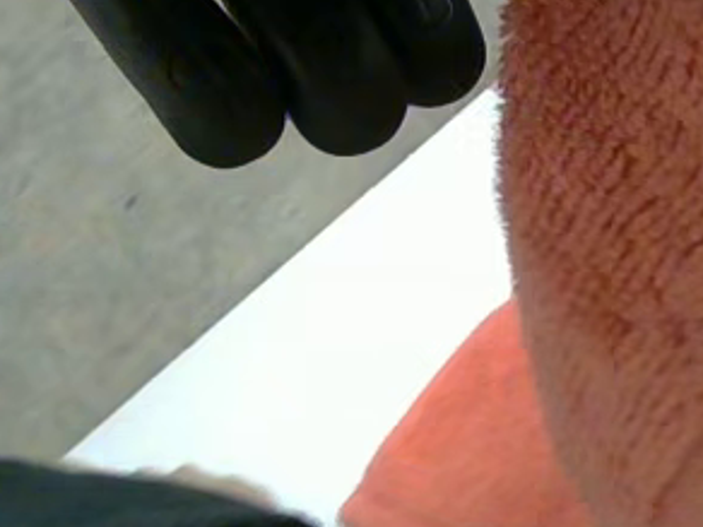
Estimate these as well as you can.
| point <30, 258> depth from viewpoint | 0.62 meters. |
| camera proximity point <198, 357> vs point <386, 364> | Point <386, 364>. |
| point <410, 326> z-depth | 0.53 meters. |
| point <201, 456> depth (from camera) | 0.57 meters. |
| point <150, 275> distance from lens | 0.65 meters. |
